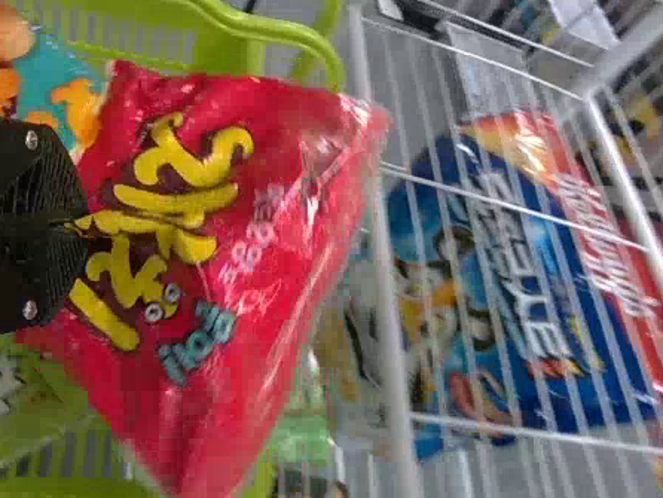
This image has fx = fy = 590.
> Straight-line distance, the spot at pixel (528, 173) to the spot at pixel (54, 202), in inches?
Approx. 16.5in
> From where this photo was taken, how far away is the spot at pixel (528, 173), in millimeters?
Approx. 494mm
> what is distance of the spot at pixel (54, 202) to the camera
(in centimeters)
Approx. 15.2cm
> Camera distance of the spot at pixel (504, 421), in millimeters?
Approx. 441mm
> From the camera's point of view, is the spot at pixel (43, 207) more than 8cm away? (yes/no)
Yes
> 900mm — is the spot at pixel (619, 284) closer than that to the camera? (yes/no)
Yes
